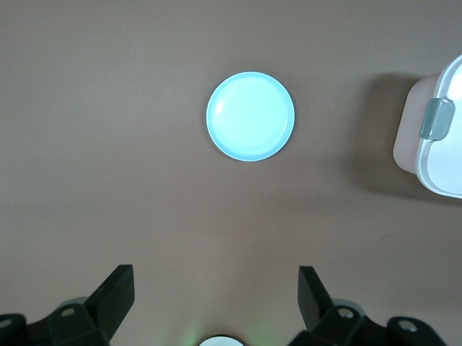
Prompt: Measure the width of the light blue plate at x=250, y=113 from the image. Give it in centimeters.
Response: 18.5

